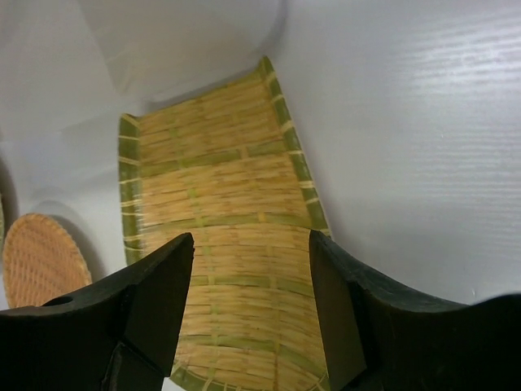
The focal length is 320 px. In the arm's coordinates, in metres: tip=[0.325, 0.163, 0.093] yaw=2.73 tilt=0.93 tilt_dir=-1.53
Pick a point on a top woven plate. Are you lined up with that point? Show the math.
Top woven plate: at (44, 262)
Going straight down, the gripper lands at: (300, 223)
Offset right in the image ≈ -0.306 m
Offset up in the image ≈ -0.063 m
Image right, in the arm's axes = (cos(yaw), sin(yaw)) = (cos(2.73), sin(2.73)) = (-0.916, 0.400)
Image up, in the arm's axes = (-sin(yaw), cos(yaw)) = (-0.400, -0.916)
Move = offset right × image right + offset up × image up = -0.306 × (-0.916, 0.400) + (-0.063) × (-0.400, -0.916) = (0.305, -0.065) m
Target = tip + move = (0.325, 0.163) + (0.305, -0.065) = (0.630, 0.098) m
Length of the move = √(0.305² + (-0.065)²) = 0.312 m
Lined up (within 0.02 m)? 0.312 ≥ 0.02, so no
